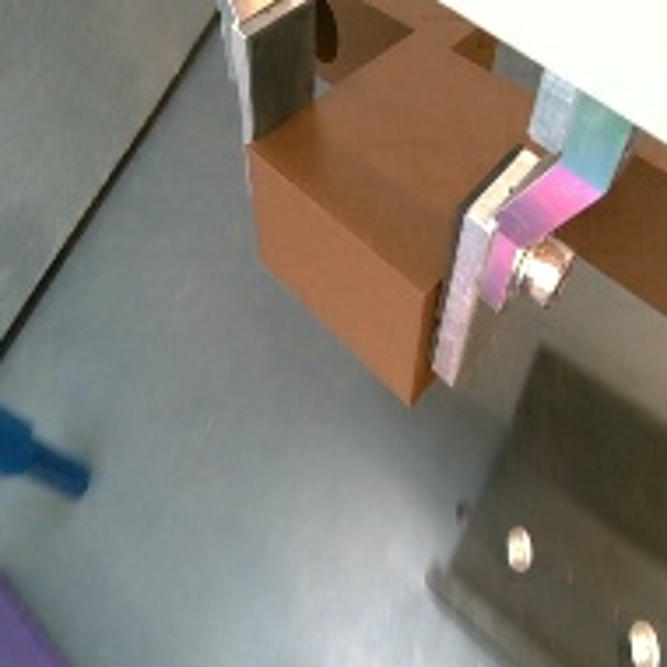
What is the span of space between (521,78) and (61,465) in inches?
11.51

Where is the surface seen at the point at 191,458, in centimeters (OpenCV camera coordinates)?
(-7.4, 4.9, 28.4)

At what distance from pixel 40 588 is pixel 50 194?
0.176 m

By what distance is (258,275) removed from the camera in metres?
0.312

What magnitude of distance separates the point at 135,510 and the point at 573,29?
269mm

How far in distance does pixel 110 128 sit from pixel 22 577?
209 mm

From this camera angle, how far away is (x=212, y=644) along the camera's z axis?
0.250 m

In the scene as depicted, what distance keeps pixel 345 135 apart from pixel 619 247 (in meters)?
0.087

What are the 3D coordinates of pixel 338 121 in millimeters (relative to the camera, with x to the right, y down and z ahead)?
(2, -47, 164)

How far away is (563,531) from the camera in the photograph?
225 millimetres

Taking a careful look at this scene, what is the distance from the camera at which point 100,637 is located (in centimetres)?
26.4

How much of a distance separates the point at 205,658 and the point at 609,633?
173 millimetres

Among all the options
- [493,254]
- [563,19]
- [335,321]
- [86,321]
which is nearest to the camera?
[563,19]

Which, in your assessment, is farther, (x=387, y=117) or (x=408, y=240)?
(x=387, y=117)

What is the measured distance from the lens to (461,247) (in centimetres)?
11.8

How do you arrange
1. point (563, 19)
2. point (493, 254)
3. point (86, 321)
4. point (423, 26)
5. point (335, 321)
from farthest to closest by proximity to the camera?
1. point (86, 321)
2. point (423, 26)
3. point (335, 321)
4. point (493, 254)
5. point (563, 19)

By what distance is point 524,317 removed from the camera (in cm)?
26.6

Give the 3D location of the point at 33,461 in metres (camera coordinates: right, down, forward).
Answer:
(-0.143, 0.046, 0.257)

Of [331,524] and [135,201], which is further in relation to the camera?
[135,201]

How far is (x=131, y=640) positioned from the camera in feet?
0.852

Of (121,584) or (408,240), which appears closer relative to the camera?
(408,240)

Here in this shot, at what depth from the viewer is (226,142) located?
350mm

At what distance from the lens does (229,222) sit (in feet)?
1.078
